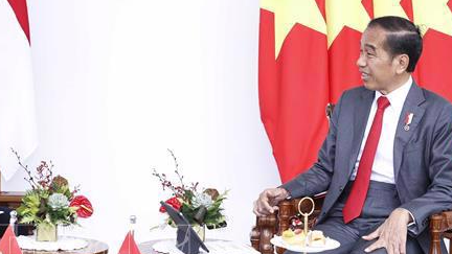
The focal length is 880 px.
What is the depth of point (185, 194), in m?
3.496
